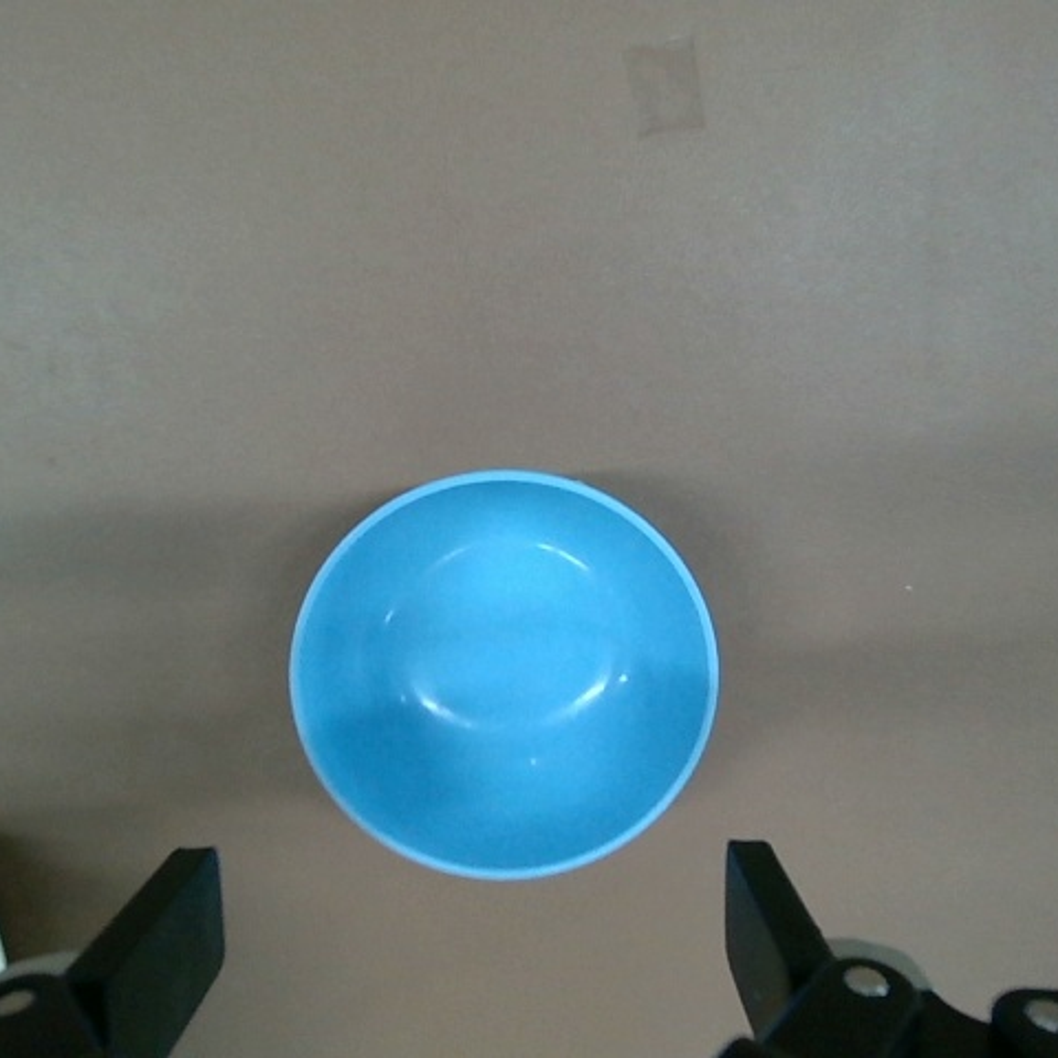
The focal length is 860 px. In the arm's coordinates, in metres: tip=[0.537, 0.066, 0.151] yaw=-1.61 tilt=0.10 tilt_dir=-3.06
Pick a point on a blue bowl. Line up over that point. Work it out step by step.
Blue bowl: pixel (505, 706)
Going straight down, the gripper lands at: (498, 629)
Gap right in the image: about 0.002 m
Gap up in the image: about -0.030 m
Image right, in the arm's axes = (cos(yaw), sin(yaw)) = (cos(-1.61), sin(-1.61)) = (-0.039, -0.999)
Image up, in the arm's axes = (-sin(yaw), cos(yaw)) = (0.999, -0.039)
Move = gap right * image right + gap up * image up = 0.002 * (-0.039, -0.999) + (-0.030) * (0.999, -0.039) = (-0.030, -0.001) m
Goal = tip + move = (0.537, 0.066) + (-0.030, -0.001) = (0.507, 0.065) m
Length of the move = sqrt((-0.030)^2 + (-0.001)^2) = 0.030 m
Already lined up (within 0.02 m)? 0.030 >= 0.02, so no
